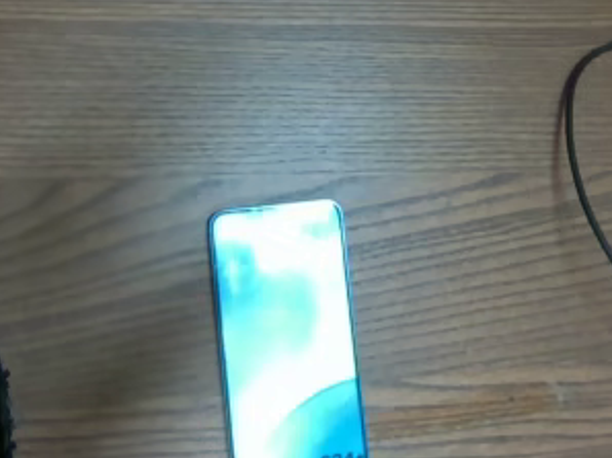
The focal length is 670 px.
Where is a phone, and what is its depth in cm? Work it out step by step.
Pixel: (294, 401)
Opposite edges: (220, 358), (353, 344)
Size in pixels = sqrt((353 - 220)**2 + (358 - 344)**2) = 134 px
Actual size ~ 7.4 cm
Distance = focal length * actual size / size in pixels = 670 * 7.4 / 134 = 37.0 cm
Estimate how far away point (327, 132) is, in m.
0.398
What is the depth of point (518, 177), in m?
0.422
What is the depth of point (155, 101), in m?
0.378
